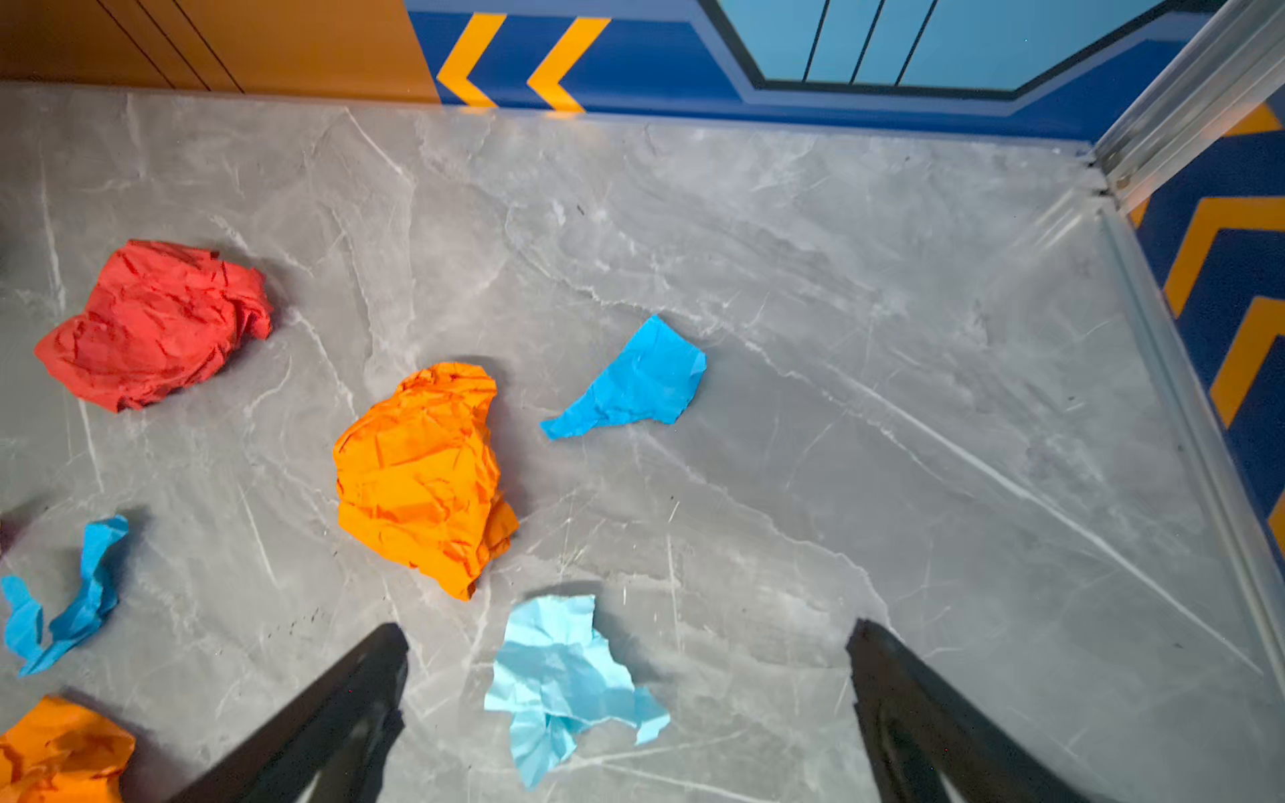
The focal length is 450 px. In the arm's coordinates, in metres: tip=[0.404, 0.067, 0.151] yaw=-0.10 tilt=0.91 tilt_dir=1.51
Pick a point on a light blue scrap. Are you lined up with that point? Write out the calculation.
Light blue scrap: pixel (559, 686)
Where the gripper would land if it went straight down: (635, 631)
Error right in the picture ≈ -0.032 m
Error up in the picture ≈ -0.020 m
Picture right, in the arm's axes = (cos(yaw), sin(yaw)) = (cos(-0.10), sin(-0.10)) = (0.995, -0.100)
Picture up, in the arm's axes = (-sin(yaw), cos(yaw)) = (0.100, 0.995)
Move = error right × picture right + error up × picture up = -0.032 × (0.995, -0.100) + (-0.020) × (0.100, 0.995) = (-0.034, -0.017) m
Target = tip + move = (0.404, 0.067) + (-0.034, -0.017) = (0.370, 0.050) m
Distance to move = √((-0.034)² + (-0.017)²) = 0.038 m
Lined up (within 0.02 m)? 0.038 ≥ 0.02, so no
